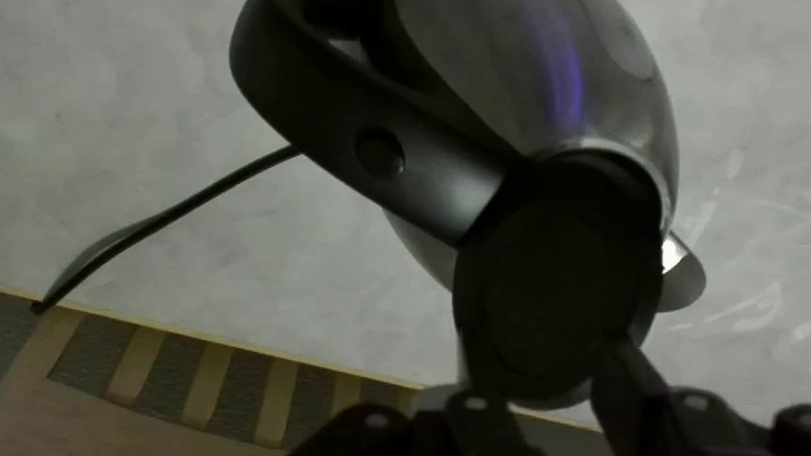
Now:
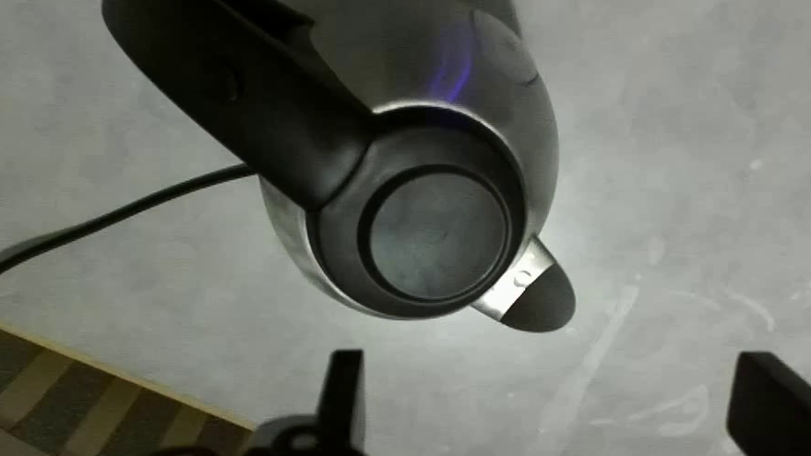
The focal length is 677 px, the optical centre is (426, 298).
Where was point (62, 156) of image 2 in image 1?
[134, 149]
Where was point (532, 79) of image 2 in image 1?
[653, 73]
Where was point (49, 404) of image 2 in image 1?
[158, 376]
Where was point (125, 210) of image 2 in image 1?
[204, 193]
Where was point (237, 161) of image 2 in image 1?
hidden
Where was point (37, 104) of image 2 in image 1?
[101, 102]
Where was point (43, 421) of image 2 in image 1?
[156, 392]
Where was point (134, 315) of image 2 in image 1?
[225, 288]
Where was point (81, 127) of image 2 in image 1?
[149, 119]
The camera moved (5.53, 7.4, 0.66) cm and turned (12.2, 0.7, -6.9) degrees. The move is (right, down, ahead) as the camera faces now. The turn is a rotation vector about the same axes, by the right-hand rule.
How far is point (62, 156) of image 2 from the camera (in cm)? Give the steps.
Same point in image 1: (134, 149)
Lens distortion: small
Corrected for the turn = (134, 149) rotated by (-12.2, -0.7, 6.9) degrees = (144, 261)
Shift in y = 261 - 156 = 105 px
Pixels from centre = 261 - 298 = -37 px
Depth = (focal length · move down - pixels from centre · move ahead) / shift = (677 · 7.4 - (-37) · 0.66) / 105 = (5009.8 - (-24.42)) / 105 = 5034.22 / 105 = 47.9 cm
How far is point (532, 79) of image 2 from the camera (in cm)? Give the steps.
Same point in image 1: (653, 73)
Lens distortion: small
Corrected for the turn = (653, 73) rotated by (-12.2, -0.7, 6.9) degrees = (650, 251)
Shift in y = 251 - 79 = 172 px
Pixels from centre = 251 - 298 = -47 px
Depth = (focal length · move down - pixels from centre · move ahead) / shift = (677 · 7.4 - (-47) · 0.66) / 172 = (5009.8 - (-31.02)) / 172 = 5040.82 / 172 = 29.3 cm
